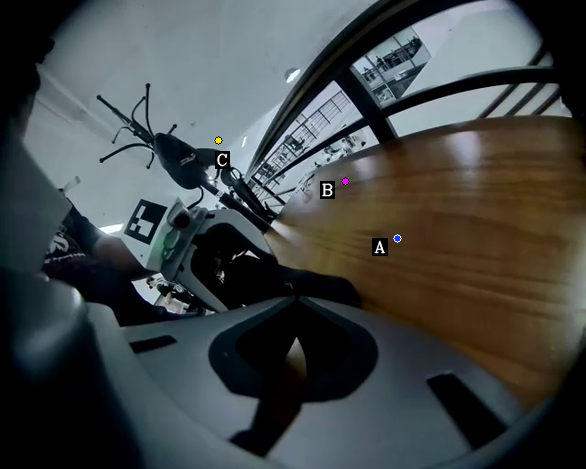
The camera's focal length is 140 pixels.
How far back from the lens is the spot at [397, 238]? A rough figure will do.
That's 16 centimeters.
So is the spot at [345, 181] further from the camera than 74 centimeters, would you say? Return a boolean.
false
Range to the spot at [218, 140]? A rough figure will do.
It's about 337 centimeters away.
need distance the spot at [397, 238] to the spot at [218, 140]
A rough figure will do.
I get 484 centimeters.
